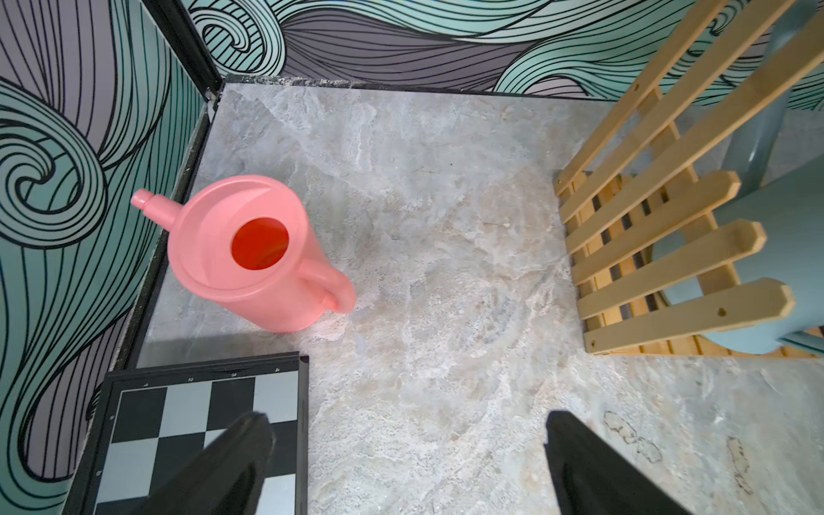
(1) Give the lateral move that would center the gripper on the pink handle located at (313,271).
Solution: left 6.9 centimeters
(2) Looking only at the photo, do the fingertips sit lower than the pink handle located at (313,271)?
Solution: yes
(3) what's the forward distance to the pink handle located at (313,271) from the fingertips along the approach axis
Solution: around 12.4 centimeters
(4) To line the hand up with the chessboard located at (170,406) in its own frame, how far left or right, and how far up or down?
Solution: left 19.2 centimeters, down 11.5 centimeters
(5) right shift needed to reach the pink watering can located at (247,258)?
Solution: no
